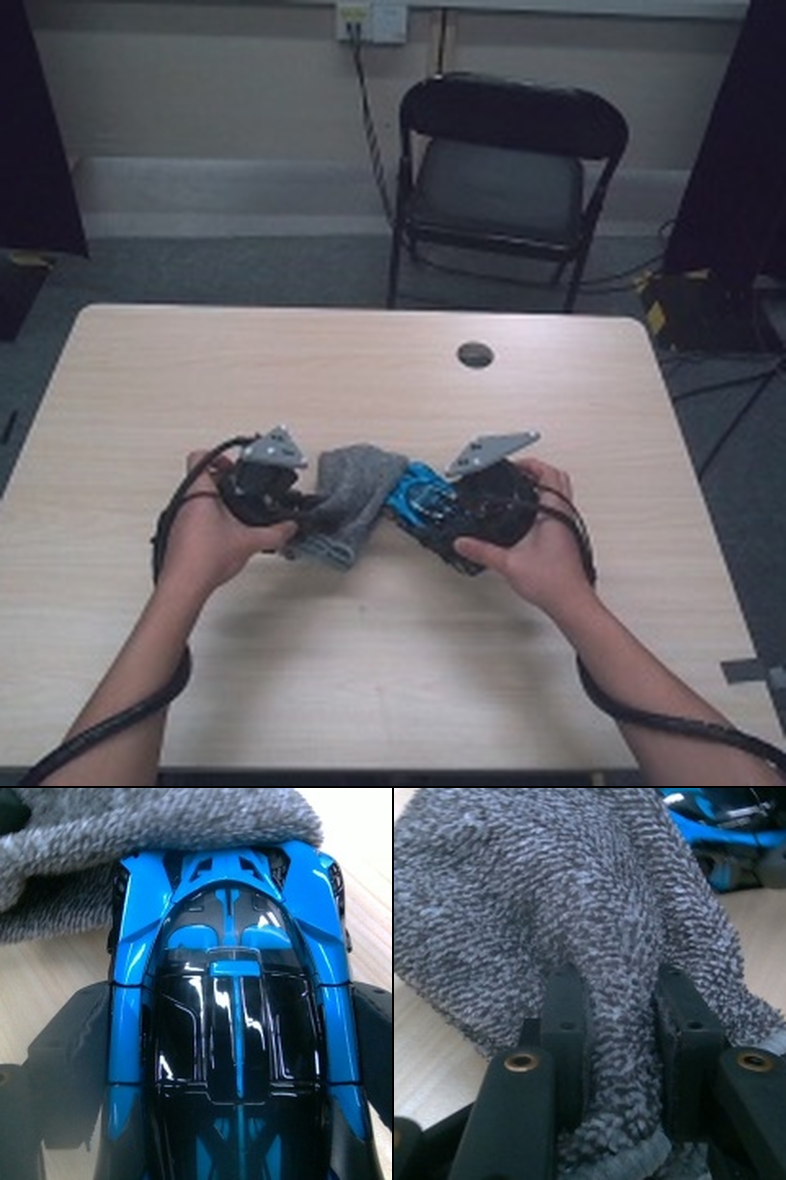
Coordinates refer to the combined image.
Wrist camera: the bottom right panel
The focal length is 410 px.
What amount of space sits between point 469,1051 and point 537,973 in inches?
2.78

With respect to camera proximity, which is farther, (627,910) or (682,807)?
(682,807)

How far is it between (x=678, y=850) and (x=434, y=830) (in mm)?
64

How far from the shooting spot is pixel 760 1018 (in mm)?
96

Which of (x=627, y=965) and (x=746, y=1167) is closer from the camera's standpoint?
(x=746, y=1167)

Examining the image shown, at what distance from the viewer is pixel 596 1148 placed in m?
0.076

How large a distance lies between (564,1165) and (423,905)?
71 millimetres

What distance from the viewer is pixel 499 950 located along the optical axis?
10.2 centimetres

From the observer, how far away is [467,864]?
107mm

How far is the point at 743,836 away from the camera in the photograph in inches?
5.82

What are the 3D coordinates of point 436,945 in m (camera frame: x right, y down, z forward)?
(-0.038, -0.010, 0.101)

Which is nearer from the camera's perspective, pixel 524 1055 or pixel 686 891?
pixel 524 1055

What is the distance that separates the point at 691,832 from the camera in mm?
146

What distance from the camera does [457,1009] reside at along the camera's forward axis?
10.1 centimetres

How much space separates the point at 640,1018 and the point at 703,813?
98 mm

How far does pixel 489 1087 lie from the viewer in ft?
0.204

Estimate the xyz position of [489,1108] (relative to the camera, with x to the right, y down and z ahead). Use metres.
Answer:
(-0.014, 0.018, 0.059)
